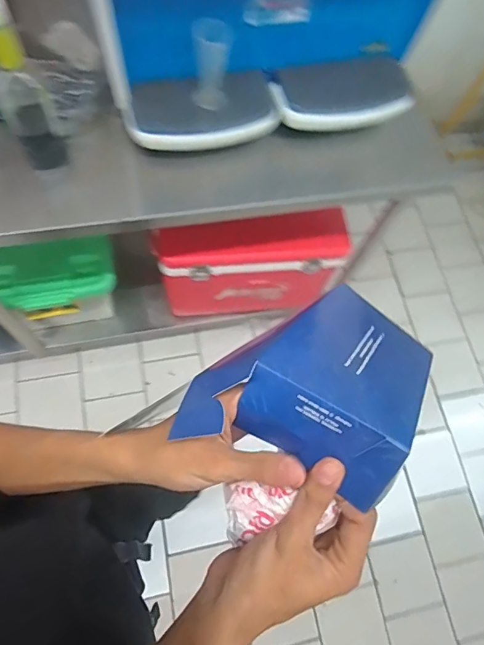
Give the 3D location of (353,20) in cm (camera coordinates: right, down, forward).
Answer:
(19.1, -51.6, 76.3)

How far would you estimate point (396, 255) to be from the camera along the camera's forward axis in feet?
5.710

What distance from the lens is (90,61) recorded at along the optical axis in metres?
0.779

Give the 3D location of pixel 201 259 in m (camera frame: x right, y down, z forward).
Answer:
(-0.097, -0.152, 1.079)

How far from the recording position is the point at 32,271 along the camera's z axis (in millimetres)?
1150

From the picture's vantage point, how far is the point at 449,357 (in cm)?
159.5

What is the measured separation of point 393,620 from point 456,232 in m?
1.385

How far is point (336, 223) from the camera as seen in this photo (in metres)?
1.113

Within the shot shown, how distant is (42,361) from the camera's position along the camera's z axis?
1.466 meters

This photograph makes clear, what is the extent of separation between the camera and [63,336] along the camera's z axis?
1330 millimetres

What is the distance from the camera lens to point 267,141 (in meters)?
0.828

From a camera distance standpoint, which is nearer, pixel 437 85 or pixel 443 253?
pixel 437 85

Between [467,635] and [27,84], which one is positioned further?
[467,635]

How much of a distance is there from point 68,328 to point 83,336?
5.3cm

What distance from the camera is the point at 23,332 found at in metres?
1.245

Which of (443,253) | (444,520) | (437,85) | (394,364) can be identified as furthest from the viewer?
(443,253)

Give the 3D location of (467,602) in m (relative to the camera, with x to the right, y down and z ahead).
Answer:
(0.660, 0.821, 1.308)

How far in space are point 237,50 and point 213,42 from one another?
12.5 cm

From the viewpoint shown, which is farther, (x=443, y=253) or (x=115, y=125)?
(x=443, y=253)

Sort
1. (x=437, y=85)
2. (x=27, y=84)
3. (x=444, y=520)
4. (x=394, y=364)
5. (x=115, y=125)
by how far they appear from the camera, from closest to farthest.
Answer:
(x=394, y=364) < (x=27, y=84) < (x=115, y=125) < (x=444, y=520) < (x=437, y=85)

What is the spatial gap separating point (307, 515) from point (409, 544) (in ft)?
4.215

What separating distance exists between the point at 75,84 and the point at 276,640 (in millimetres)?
1411

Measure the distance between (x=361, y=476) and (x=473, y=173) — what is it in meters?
1.940
